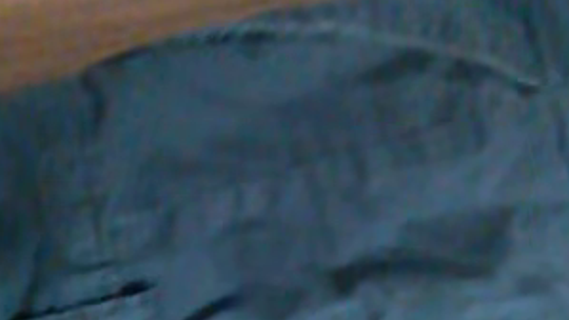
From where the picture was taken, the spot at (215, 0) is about 0.22 m away.
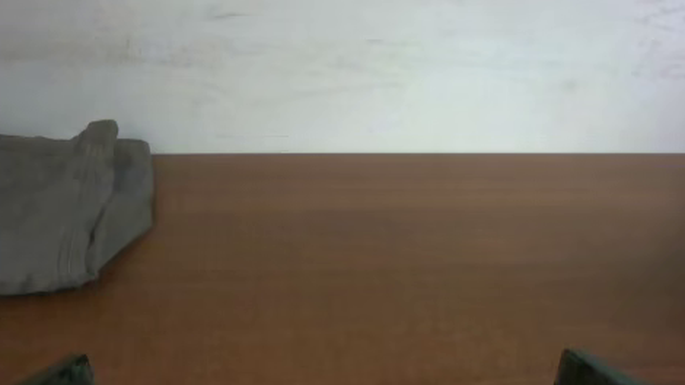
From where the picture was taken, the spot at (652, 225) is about 0.52 m away.
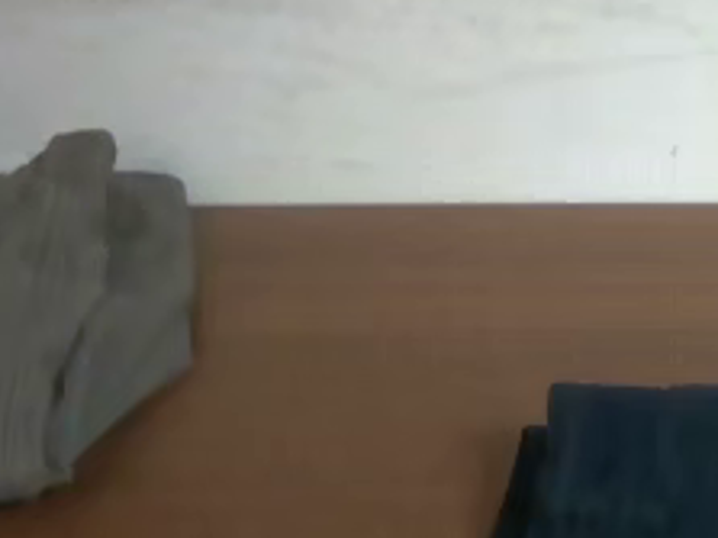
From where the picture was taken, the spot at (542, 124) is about 0.61 m away.
